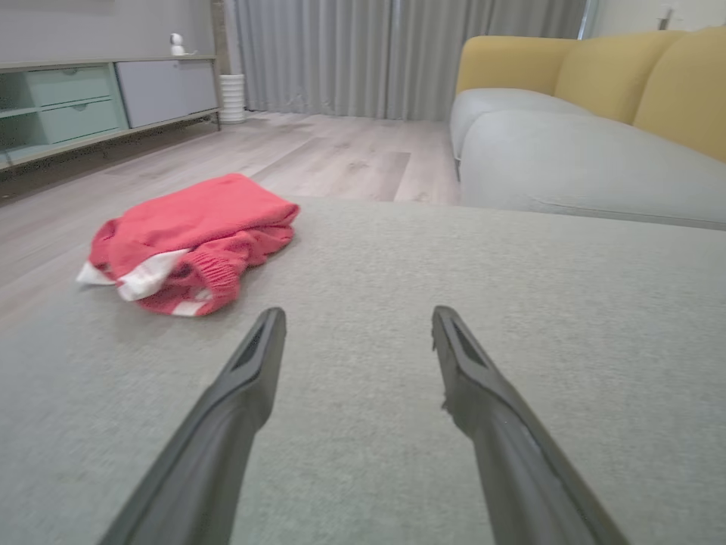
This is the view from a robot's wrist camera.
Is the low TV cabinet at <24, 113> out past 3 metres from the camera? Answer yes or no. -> no
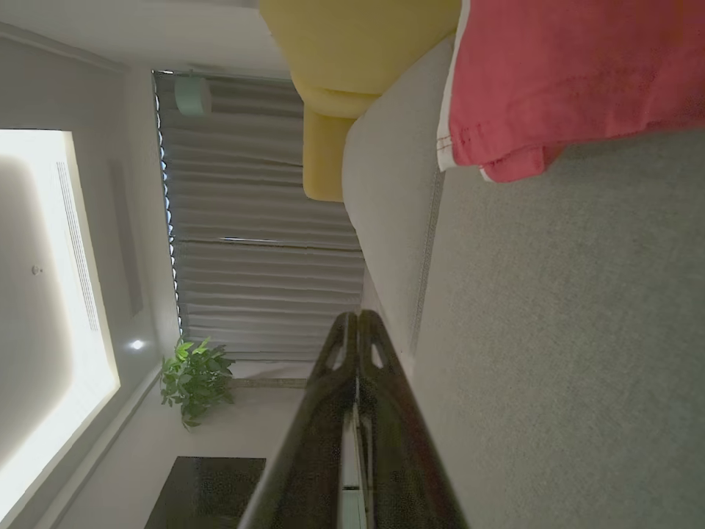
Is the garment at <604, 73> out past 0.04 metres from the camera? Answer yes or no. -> yes
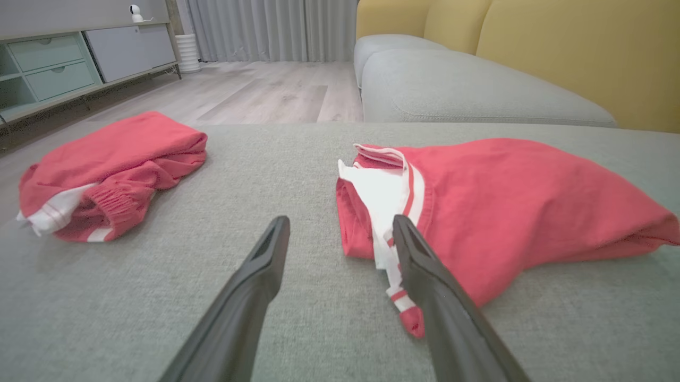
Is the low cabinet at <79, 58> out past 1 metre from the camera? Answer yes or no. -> yes
